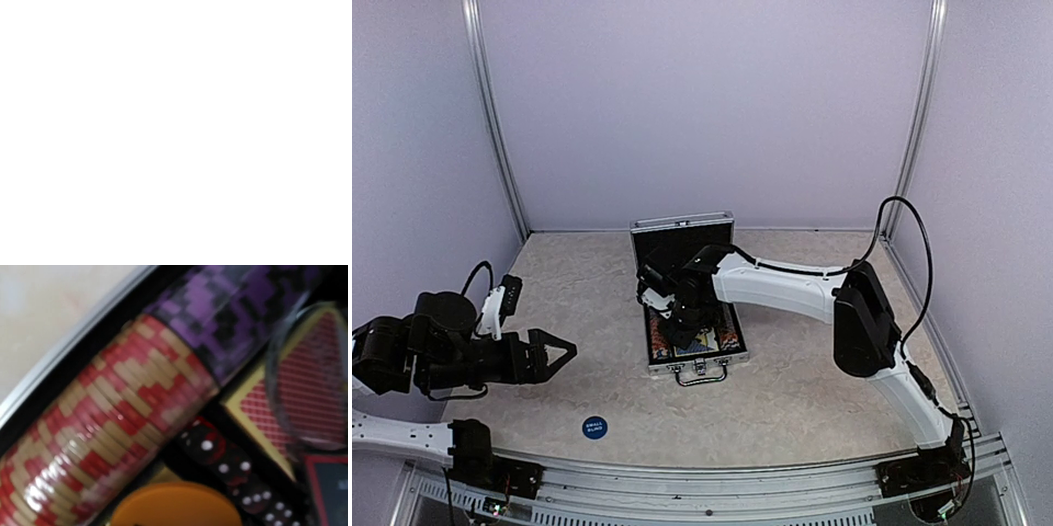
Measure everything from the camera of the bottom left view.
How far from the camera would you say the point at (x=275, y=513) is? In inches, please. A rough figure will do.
5 inches
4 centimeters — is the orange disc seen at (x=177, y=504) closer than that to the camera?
No
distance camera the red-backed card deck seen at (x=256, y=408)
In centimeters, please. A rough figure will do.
10 centimeters
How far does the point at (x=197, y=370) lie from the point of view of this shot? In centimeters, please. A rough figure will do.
8 centimeters
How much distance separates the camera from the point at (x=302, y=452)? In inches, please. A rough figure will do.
4 inches
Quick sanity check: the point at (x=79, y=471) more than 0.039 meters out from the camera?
Yes
